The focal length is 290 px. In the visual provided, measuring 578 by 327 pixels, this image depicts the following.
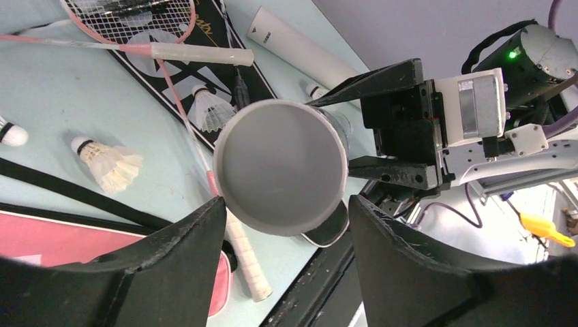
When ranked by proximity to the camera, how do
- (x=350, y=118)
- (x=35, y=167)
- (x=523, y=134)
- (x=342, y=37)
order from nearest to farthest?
(x=523, y=134)
(x=35, y=167)
(x=350, y=118)
(x=342, y=37)

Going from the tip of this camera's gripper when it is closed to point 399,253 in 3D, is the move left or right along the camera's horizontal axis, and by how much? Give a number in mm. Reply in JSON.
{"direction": "right", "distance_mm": 32}

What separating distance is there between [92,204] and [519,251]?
3.419 ft

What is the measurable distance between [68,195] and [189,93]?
23.0cm

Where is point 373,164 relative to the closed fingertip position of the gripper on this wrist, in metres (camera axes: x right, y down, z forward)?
(0.085, -0.018, 0.147)

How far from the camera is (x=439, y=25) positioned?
688 millimetres

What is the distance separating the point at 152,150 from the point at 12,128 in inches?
6.25

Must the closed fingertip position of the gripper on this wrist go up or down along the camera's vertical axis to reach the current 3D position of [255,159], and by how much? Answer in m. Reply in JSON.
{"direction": "up", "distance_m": 0.020}

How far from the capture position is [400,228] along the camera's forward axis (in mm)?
97

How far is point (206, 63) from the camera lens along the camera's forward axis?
0.529 meters

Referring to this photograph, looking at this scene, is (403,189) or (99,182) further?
(403,189)

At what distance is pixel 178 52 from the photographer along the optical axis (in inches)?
18.27

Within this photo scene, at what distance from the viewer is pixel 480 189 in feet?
2.735

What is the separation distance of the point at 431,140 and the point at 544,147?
76 mm

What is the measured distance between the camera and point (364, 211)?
118 millimetres

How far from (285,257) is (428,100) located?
1.126 ft

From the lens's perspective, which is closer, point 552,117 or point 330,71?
point 552,117

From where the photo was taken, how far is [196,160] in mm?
474

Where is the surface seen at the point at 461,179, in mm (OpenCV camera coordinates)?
(302, 27, 515)

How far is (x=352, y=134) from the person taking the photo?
2.152 ft

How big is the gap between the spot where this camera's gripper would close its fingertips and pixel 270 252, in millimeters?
356

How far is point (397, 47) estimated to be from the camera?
30.46 inches

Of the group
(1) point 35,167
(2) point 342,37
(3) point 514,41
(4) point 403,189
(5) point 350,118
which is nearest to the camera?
(3) point 514,41

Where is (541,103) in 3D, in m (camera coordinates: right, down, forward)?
(0.242, -0.059, 0.281)

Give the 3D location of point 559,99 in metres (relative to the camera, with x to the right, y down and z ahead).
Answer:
(0.293, -0.071, 0.316)

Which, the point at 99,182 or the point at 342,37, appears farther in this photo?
the point at 342,37

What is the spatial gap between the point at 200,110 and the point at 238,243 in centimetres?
22.1
